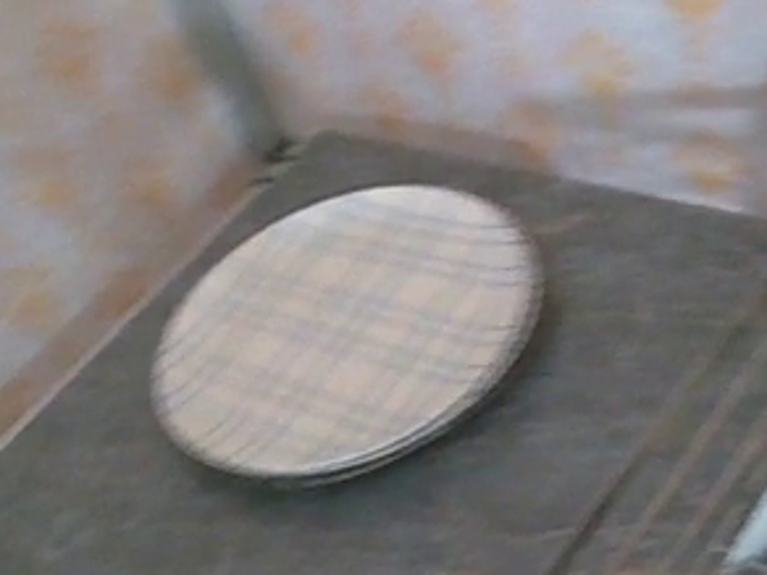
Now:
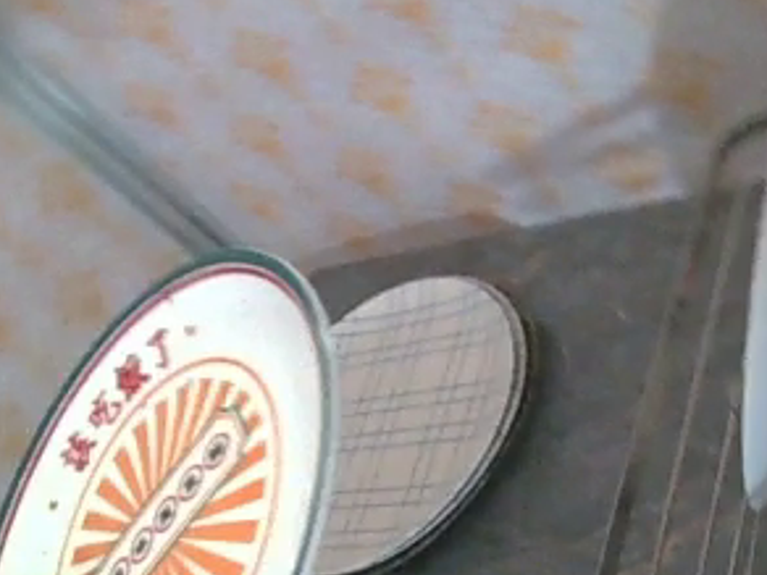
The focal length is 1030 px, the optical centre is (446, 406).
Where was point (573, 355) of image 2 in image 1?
[578, 336]
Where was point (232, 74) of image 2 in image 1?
out of view
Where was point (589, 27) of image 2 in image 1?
out of view
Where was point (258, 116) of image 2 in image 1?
out of view
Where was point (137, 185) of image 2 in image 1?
out of view
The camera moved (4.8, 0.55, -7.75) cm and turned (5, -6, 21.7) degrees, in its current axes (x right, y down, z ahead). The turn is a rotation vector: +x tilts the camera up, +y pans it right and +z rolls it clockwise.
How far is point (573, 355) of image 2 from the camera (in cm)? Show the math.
In image 1: (578, 336)
Lens distortion: small
With the camera's turn undone = (578, 336) rotated by (-5, 6, -21.7) degrees = (667, 359)
Disparity in x = 667 - 573 = 94 px
Pixels from centre = 667 - 446 = 221 px
Depth = (focal length * move right - pixels from centre * move ahead) / disparity = (1030 * 4.8 - 221 * (-7.75)) / 94 = (4944 - (-1712.75)) / 94 = 6656.75 / 94 = 70.8 cm
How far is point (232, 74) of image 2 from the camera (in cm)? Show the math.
In image 1: out of view, so can't triangulate
Depth by eye: about 78.9 cm
